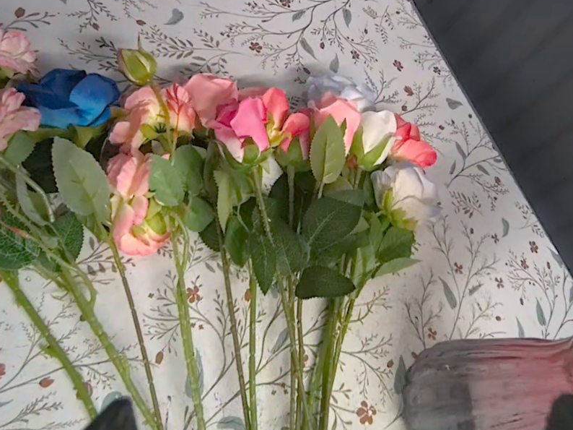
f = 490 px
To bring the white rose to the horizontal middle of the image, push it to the left.
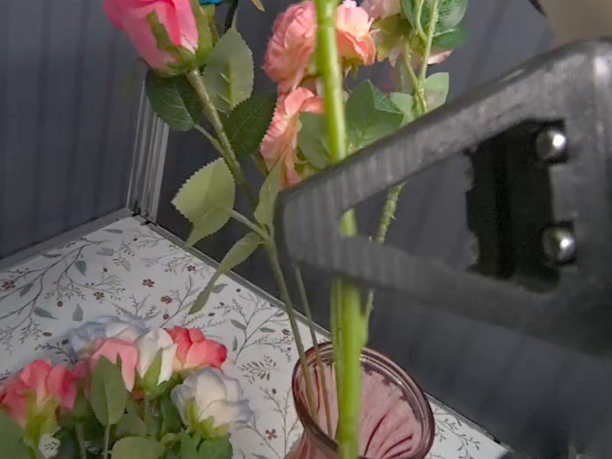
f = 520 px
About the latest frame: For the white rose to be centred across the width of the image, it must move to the right.
